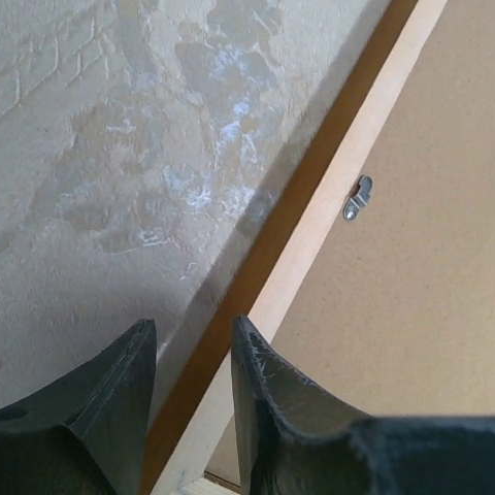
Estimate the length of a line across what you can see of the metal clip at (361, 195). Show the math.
Physical size ≈ 2.3 cm
Opposite edges: (347, 221), (371, 177)
Apparent size = sqrt((371 - 347)^2 + (221 - 177)^2) = 50 px
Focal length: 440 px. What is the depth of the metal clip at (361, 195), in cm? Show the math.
Depth = focal length * physical size / apparent size = 440 * 2.3 / 50 = 20.2 cm
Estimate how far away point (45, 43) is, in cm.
13.4
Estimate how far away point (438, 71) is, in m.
0.227
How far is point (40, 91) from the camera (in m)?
0.134
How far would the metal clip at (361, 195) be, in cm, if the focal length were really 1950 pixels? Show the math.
Depth = focal length * physical size / apparent size = 1950 * 2.3 / 50 = 89.7 cm
